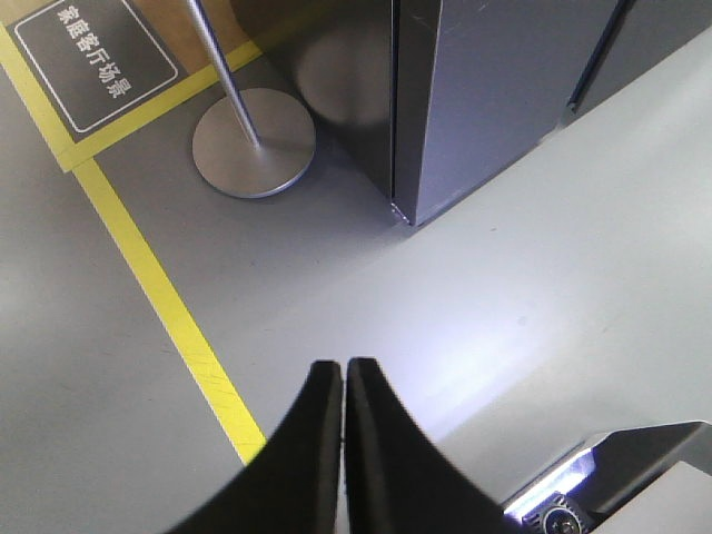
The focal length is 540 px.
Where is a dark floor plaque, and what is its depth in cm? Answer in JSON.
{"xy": [100, 61], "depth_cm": 131.1}
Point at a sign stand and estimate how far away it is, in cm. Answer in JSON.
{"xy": [253, 149], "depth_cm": 117.7}
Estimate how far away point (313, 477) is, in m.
0.068
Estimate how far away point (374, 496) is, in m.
0.063
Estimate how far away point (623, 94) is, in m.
1.184
